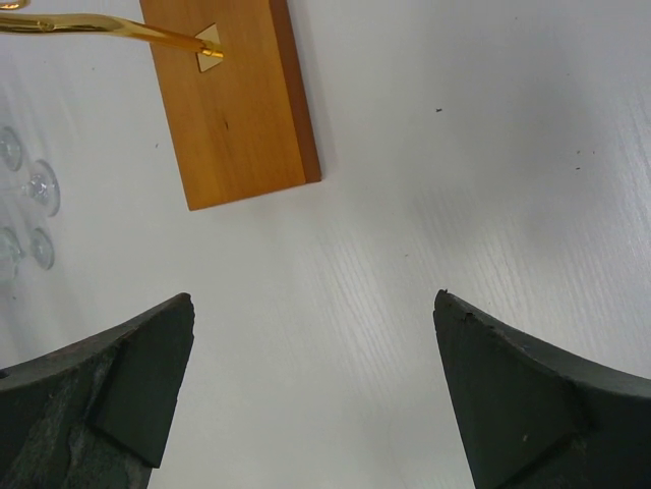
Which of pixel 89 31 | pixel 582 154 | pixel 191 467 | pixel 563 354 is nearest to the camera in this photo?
pixel 563 354

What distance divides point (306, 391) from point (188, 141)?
0.704ft

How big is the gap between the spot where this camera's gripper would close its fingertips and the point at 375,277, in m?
0.12

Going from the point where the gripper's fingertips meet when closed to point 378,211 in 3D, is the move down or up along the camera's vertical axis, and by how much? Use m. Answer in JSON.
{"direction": "up", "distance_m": 0.043}

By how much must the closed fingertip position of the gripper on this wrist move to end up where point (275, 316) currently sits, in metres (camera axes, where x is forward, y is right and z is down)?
(0.168, -0.036, 0.034)

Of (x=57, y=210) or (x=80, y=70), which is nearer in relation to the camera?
(x=80, y=70)

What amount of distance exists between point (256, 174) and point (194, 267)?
0.433 ft

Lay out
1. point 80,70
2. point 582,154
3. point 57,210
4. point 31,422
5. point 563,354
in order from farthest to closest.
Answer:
point 57,210 → point 80,70 → point 582,154 → point 563,354 → point 31,422

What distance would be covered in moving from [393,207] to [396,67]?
3.12 inches

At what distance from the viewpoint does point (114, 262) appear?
43.5cm

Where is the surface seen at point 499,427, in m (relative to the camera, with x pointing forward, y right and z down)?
(0.096, 0.042, 0.044)

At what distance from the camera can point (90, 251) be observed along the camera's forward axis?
1.508 ft

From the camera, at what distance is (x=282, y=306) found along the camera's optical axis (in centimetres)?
31.1

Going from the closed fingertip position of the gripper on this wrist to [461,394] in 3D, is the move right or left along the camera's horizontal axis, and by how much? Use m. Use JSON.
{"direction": "right", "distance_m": 0.045}

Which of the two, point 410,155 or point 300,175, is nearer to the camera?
point 410,155

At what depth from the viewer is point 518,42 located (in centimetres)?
19.0

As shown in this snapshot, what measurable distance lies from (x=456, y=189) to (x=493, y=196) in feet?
0.07

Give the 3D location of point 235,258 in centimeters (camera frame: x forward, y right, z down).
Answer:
(32.8, -7.4, 0.9)

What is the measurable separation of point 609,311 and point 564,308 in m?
0.02

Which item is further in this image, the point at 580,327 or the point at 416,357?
the point at 416,357

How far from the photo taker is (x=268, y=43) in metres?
0.24

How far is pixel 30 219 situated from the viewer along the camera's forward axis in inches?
20.96

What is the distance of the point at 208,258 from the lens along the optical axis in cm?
34.7

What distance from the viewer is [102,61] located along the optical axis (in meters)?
0.37

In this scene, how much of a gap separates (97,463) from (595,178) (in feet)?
0.71

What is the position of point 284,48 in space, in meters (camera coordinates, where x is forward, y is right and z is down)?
(0.245, -0.025, -0.123)

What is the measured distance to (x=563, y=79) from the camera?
0.601ft
